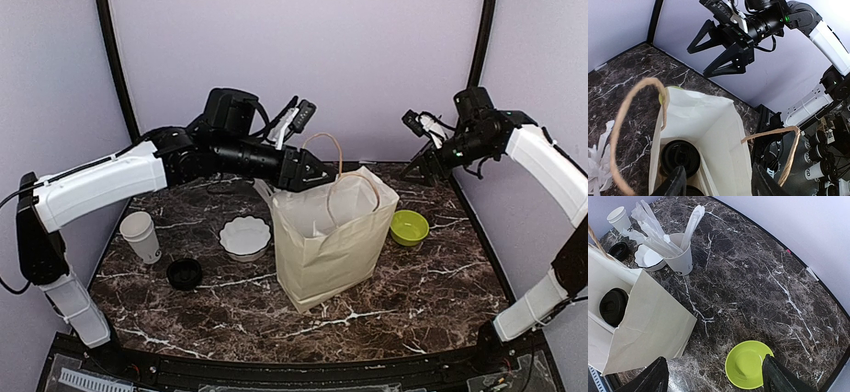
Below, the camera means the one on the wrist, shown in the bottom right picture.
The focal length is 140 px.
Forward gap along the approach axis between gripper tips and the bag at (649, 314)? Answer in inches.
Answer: approx. 2.1 in
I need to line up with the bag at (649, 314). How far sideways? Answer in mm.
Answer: left by 72 mm
